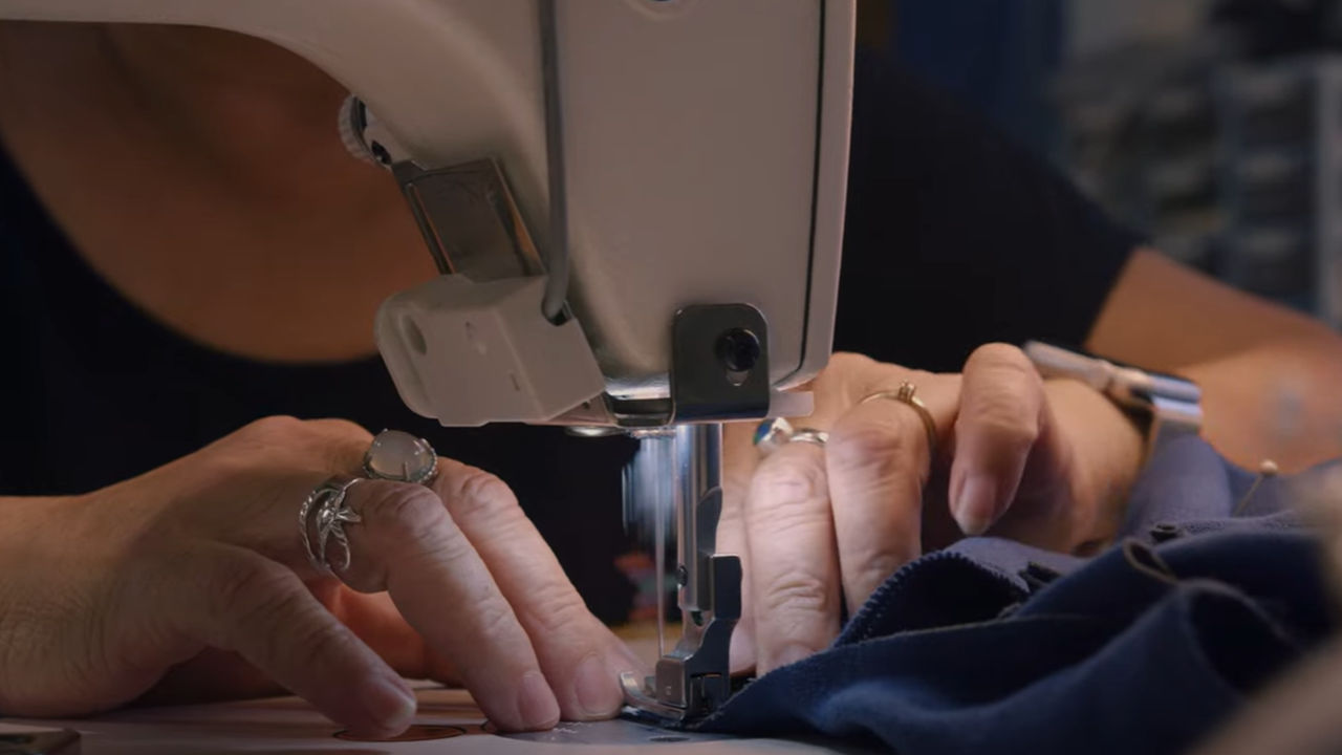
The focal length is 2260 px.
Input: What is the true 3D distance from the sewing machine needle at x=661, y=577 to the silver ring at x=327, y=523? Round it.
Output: Approx. 7 centimetres.
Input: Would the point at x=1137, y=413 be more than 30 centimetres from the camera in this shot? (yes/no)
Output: Yes.
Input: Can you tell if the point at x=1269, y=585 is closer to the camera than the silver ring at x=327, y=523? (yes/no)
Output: Yes.
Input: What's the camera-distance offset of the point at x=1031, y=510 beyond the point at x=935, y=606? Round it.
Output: Approx. 7 centimetres.
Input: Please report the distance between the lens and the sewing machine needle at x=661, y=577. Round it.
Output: Approx. 46 centimetres.
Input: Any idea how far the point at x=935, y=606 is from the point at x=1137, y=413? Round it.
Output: Approx. 14 centimetres.
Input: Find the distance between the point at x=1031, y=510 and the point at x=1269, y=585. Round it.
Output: Approx. 14 centimetres.
